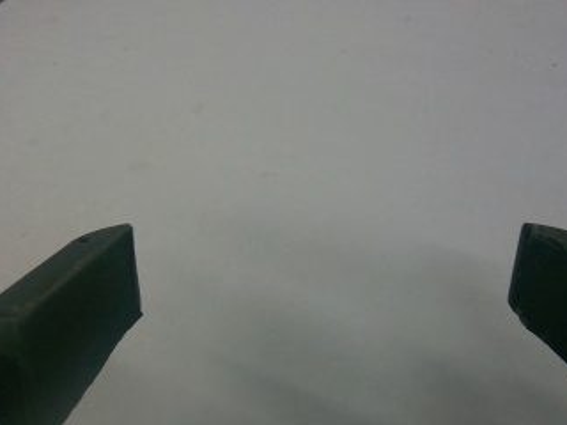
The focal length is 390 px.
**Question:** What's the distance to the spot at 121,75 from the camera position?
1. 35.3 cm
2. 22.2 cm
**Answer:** 2

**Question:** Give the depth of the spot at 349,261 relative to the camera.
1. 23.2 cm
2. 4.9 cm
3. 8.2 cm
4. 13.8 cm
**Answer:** 4

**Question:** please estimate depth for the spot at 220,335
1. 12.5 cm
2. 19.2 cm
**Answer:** 1

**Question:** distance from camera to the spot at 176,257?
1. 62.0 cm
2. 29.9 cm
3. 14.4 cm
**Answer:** 3

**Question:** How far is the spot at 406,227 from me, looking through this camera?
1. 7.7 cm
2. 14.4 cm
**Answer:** 2

